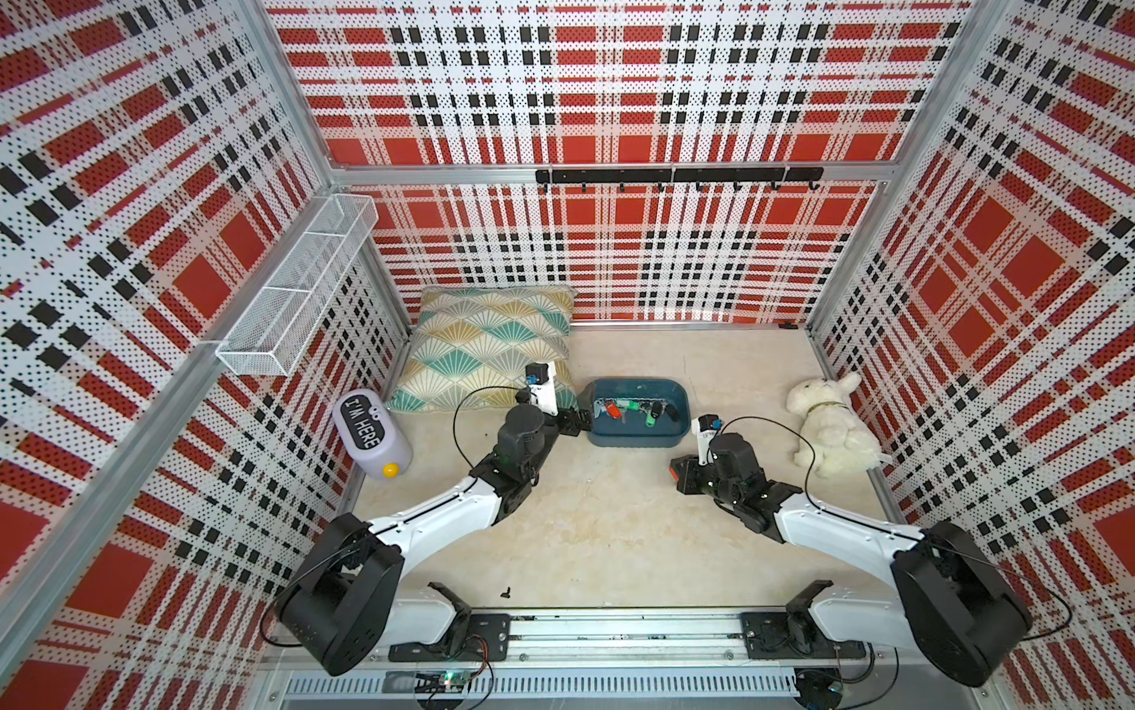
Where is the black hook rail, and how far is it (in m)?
(775, 176), 0.934 m
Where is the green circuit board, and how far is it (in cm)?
(425, 682), 73.4 cm
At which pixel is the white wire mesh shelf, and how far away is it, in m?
(269, 332), 0.703 m
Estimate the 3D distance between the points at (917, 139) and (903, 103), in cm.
7.6
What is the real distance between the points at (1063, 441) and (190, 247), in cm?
127.1
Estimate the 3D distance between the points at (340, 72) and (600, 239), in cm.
60.2
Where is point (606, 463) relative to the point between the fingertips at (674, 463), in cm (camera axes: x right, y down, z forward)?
-13.8, 1.7, 7.6
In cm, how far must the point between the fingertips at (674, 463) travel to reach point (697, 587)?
23.0
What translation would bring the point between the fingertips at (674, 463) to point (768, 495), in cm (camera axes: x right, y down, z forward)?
9.8, -0.4, -23.6
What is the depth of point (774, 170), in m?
0.904
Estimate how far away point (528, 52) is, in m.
0.763
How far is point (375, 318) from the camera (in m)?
1.151
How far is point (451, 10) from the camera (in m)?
0.718
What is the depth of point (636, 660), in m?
0.737
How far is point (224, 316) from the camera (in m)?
0.654
